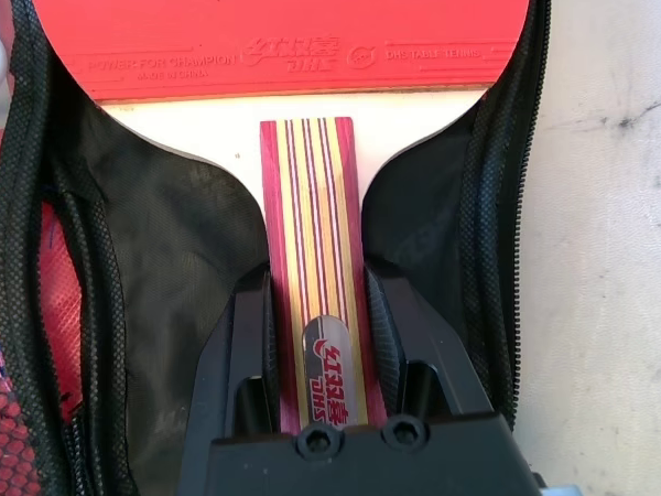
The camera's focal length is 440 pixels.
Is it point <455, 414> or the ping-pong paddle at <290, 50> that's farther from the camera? The ping-pong paddle at <290, 50>.
